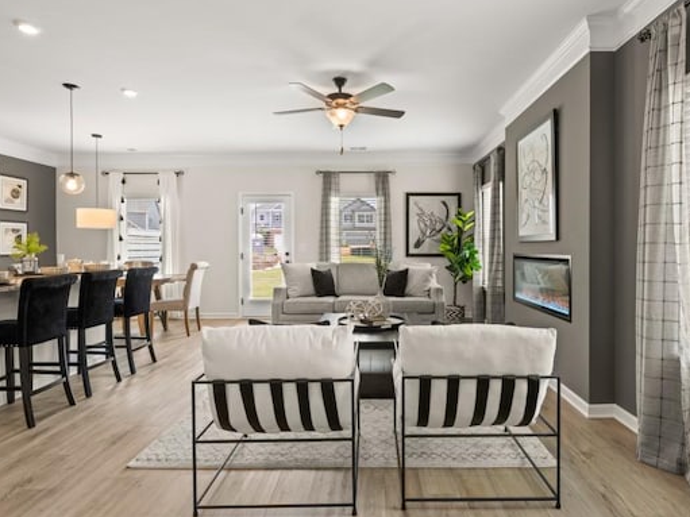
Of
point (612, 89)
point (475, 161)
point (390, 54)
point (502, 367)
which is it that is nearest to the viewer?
point (502, 367)

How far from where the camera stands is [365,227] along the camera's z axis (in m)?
7.99

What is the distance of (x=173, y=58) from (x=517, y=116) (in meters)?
3.23

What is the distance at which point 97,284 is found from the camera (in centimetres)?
418

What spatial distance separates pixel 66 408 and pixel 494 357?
10.6ft

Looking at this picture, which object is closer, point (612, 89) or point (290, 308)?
point (612, 89)

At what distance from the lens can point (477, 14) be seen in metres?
3.13

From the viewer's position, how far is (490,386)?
2211 mm

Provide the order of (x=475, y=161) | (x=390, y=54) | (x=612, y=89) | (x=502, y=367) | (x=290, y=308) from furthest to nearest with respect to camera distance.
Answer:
(x=475, y=161) → (x=290, y=308) → (x=390, y=54) → (x=612, y=89) → (x=502, y=367)

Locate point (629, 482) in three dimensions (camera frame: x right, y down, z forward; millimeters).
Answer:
(1416, 1113, 2383)

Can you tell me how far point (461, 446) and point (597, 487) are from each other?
0.76 meters

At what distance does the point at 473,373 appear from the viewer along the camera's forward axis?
2.21 metres

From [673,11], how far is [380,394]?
3.02m

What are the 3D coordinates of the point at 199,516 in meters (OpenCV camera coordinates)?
(-0.64, 1.14, 2.24)

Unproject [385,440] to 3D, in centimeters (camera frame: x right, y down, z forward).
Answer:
(25, 110, 299)

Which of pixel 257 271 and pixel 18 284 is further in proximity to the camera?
pixel 257 271

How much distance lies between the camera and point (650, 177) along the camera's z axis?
8.43 feet

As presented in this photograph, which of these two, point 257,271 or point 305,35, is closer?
point 305,35

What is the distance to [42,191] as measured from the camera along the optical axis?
809 cm

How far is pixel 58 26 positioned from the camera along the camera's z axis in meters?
3.45

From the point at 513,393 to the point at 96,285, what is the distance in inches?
135

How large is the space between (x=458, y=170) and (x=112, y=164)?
5621mm

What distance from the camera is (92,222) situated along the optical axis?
6.84m
